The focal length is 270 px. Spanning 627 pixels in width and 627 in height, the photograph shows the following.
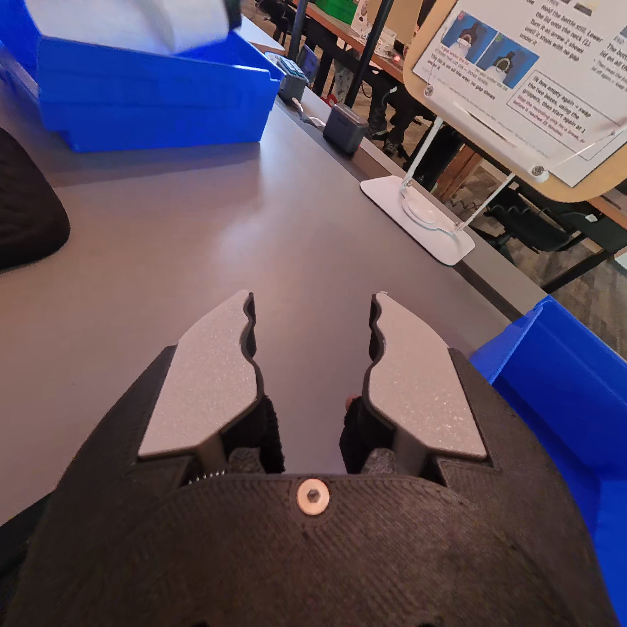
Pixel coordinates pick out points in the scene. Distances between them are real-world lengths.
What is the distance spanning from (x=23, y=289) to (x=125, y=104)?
221 mm

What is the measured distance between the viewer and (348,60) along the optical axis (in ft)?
5.421

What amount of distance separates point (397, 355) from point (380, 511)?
4.8cm

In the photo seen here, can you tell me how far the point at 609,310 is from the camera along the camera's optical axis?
8.277 feet

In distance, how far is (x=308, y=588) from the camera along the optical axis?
4.0 cm

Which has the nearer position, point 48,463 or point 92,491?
point 92,491

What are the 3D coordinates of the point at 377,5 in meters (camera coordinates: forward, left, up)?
(1.505, -0.359, 1.734)

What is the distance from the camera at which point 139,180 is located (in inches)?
12.01

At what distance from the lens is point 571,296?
2365mm

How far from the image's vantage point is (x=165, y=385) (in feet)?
0.250

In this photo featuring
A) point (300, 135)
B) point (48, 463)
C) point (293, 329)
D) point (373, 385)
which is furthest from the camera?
point (300, 135)

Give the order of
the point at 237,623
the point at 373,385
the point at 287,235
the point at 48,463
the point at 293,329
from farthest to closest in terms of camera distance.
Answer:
the point at 287,235, the point at 293,329, the point at 48,463, the point at 373,385, the point at 237,623

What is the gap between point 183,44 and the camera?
0.303m

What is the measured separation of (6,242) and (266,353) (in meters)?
0.209

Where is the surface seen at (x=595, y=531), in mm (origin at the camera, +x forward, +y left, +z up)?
(267, -276, -212)

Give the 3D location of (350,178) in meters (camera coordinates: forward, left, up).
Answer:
(0.507, -0.071, 0.255)

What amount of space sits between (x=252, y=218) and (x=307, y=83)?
473mm

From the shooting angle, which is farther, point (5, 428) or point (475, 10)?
point (475, 10)

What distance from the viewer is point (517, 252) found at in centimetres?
248.5

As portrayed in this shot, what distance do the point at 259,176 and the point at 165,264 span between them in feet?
0.720

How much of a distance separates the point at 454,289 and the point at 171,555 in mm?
457

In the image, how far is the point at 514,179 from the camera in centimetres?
136.8
